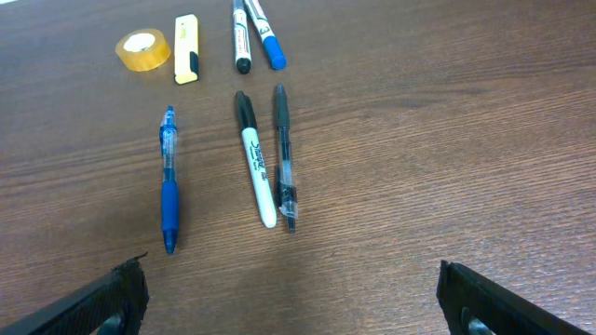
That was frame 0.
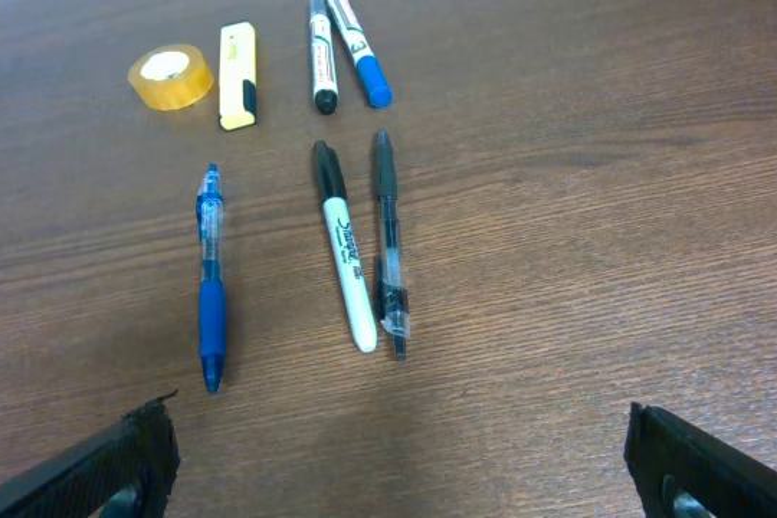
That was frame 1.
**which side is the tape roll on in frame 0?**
Left

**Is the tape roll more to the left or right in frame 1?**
Left

